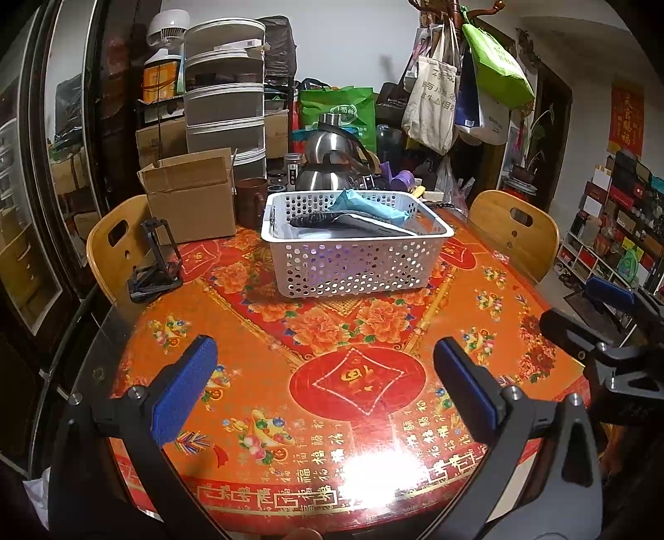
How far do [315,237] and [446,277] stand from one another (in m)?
0.28

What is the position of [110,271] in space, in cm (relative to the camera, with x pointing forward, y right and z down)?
(42.5, -48.6, 1.9)

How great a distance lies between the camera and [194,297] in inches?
16.09

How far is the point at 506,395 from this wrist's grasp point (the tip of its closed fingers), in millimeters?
93

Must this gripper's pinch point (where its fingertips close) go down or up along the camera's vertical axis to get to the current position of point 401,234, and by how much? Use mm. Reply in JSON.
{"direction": "up", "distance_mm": 82}

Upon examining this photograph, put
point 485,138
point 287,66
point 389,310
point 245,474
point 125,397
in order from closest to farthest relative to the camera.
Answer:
point 125,397 → point 245,474 → point 389,310 → point 485,138 → point 287,66

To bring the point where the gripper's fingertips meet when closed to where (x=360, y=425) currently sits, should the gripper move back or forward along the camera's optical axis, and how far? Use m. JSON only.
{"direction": "forward", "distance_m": 0.116}

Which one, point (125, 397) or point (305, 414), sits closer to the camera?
point (125, 397)

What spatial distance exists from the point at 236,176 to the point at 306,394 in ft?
1.84

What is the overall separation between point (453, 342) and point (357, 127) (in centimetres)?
122.5

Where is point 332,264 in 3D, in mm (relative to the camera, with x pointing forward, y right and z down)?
(367, 11, 3)

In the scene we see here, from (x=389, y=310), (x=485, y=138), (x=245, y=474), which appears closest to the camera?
(x=245, y=474)

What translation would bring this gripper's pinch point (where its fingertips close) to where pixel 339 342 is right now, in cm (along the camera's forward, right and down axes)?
(22.0, 2.1, 7.8)

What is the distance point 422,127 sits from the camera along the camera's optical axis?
0.87 metres

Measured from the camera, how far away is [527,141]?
1613mm

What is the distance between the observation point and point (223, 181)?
50.4 cm

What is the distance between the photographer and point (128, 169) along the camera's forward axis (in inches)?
33.33

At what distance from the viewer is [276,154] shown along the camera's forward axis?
1.05 m

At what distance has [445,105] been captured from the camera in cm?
76.3

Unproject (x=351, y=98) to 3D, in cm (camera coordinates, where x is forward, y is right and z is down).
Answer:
(102.4, 12.4, -77.7)

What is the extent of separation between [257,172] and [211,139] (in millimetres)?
170

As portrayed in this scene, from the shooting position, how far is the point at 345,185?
584 mm

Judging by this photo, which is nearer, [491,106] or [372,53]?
[491,106]

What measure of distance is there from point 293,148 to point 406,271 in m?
0.94

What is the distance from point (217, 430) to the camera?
0.747 feet

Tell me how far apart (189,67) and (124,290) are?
568mm
